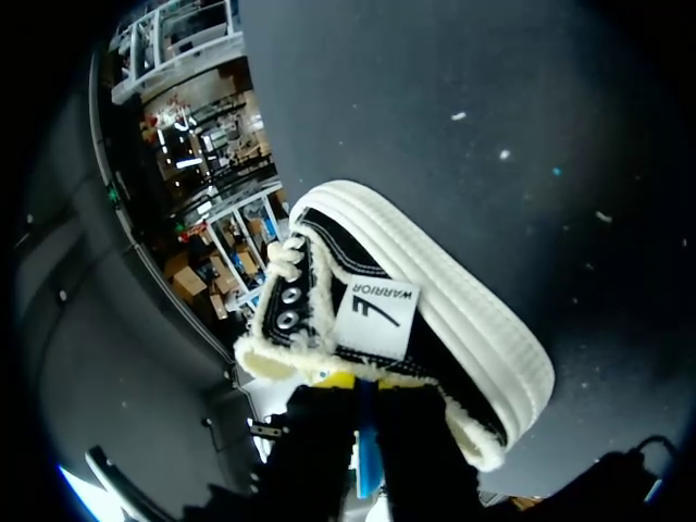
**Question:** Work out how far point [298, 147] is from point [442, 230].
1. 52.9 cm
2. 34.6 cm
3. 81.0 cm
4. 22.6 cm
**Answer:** 4

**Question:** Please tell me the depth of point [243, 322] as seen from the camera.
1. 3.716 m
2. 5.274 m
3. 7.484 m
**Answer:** 1

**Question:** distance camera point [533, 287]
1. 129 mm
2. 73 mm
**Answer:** 2

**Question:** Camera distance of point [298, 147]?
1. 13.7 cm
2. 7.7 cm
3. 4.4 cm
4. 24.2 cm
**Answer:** 4

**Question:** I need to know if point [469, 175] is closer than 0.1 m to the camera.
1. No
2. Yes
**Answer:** 2

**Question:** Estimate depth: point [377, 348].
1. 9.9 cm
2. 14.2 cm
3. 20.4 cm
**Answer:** 1

